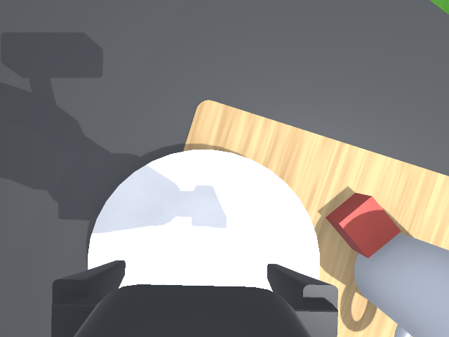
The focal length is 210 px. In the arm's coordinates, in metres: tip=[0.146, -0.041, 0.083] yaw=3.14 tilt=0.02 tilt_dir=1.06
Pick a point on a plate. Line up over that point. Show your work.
Plate: at (204, 224)
Going straight down, the gripper lands at: (197, 238)
Gap right in the picture ≈ 0.006 m
Gap up in the picture ≈ 0.015 m
Picture right, in the arm's axes = (cos(yaw), sin(yaw)) = (cos(3.14), sin(3.14)) = (-1.000, 0.002)
Picture up, in the arm's axes = (-sin(yaw), cos(yaw)) = (-0.002, -1.000)
Move = gap right · picture right + gap up · picture up = 0.006 · (-1.000, 0.002) + 0.015 · (-0.002, -1.000) = (-0.006, -0.015) m
New position = tip + move = (0.146, -0.041) + (-0.006, -0.015) = (0.140, -0.056) m
Distance to move = √((-0.006)² + (-0.015)²) = 0.016 m
Lined up before moving (within 0.02 m)? 0.016 < 0.02, so yes
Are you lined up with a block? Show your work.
Block: at (363, 224)
Going straight down, the gripper lands at: (197, 238)
Gap right in the picture ≈ 0.147 m
Gap up in the picture ≈ 0.023 m
Picture right, in the arm's axes = (cos(yaw), sin(yaw)) = (cos(3.14), sin(3.14)) = (-1.000, 0.002)
Picture up, in the arm's axes = (-sin(yaw), cos(yaw)) = (-0.002, -1.000)
Move = gap right · picture right + gap up · picture up = 0.147 · (-1.000, 0.002) + 0.023 · (-0.002, -1.000) = (-0.147, -0.023) m
New position = tip + move = (0.146, -0.041) + (-0.147, -0.023) = (-0.001, -0.064) m
Distance to move = √((-0.147)² + (-0.023)²) = 0.149 m
Lined up (within 0.02 m)? 0.149 ≥ 0.02, so no
